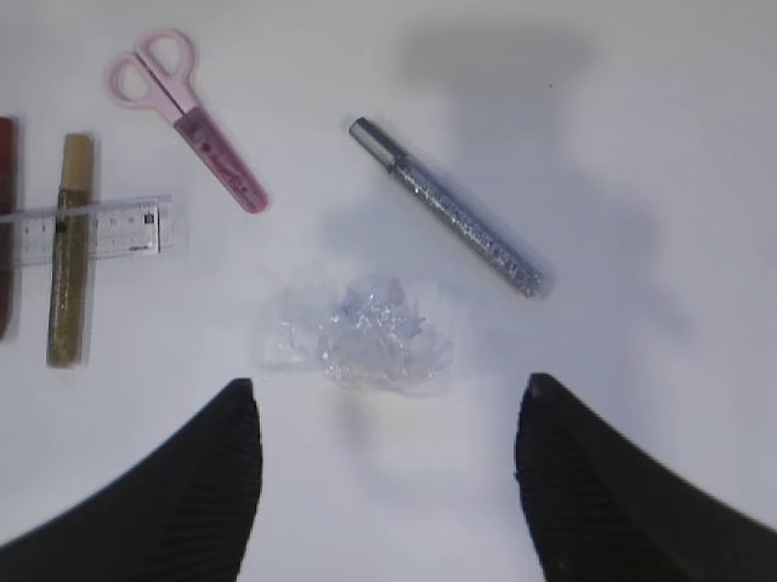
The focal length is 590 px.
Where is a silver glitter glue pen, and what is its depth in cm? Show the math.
Pixel: (449, 206)
Edge pixels: (353, 122), (543, 295)
Span in pixels = sqrt((543 - 353)^2 + (295 - 122)^2) = 257 px
Physical span: about 13.2 cm
Depth = focal length * physical span / span in pixels = 590 * 13.2 / 257 = 30.3 cm
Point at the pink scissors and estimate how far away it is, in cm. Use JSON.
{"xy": [188, 115], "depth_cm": 32.9}
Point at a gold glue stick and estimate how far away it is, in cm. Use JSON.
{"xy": [68, 249], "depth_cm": 32.3}
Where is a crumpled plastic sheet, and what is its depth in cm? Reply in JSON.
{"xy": [366, 334], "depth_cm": 31.0}
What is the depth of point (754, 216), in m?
0.290
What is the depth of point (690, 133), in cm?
29.8
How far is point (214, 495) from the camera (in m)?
0.091
